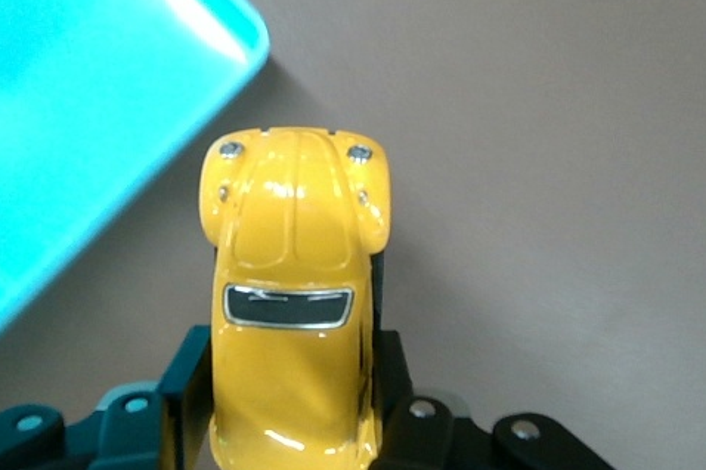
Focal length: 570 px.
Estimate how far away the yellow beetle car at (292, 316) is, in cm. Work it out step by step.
Real size ~ 4.0 cm
Edge pixels: (211, 316), (375, 316)
Apparent size = 375 - 211 = 164 px
Distance = focal length * real size / apparent size = 570 * 4.0 / 164 = 13.9 cm
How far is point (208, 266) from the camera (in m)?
0.362
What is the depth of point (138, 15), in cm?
34.8
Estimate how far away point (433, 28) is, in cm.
35.8
